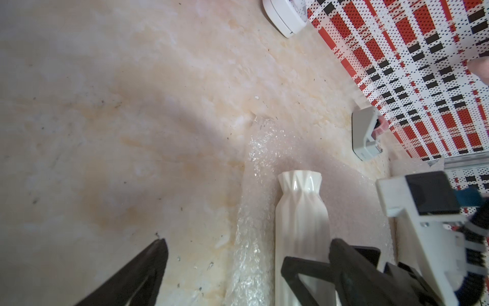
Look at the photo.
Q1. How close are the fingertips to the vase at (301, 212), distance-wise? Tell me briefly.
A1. Distance from the fingertips to the vase at (301, 212): 4.2 inches.

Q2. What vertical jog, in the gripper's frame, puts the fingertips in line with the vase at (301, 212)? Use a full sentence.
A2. It's 2.0 inches down.

